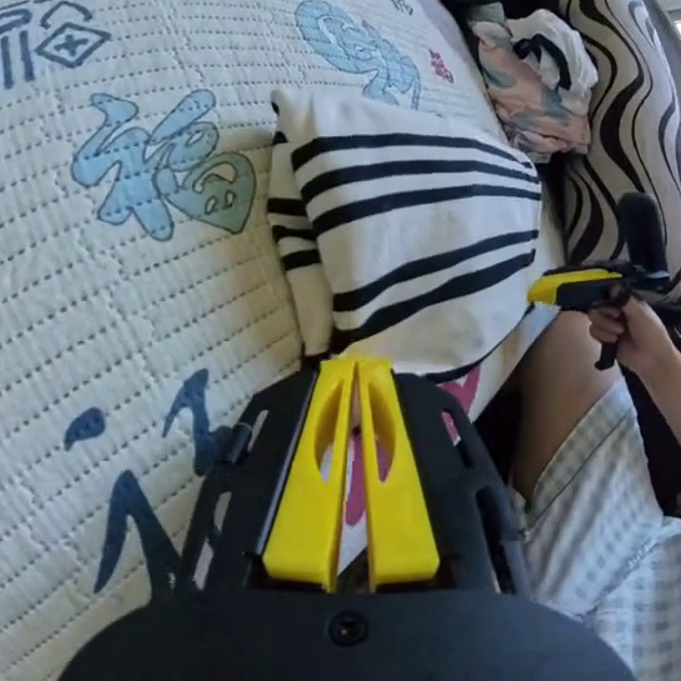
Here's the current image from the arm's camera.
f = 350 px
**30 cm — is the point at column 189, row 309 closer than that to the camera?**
yes

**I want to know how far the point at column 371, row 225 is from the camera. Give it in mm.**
approx. 159 mm

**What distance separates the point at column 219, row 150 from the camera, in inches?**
approx. 6.1 in

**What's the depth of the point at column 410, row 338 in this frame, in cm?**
approx. 18.1 cm

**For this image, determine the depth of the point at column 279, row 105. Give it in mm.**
approx. 154 mm

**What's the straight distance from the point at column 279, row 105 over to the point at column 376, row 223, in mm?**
approx. 80 mm

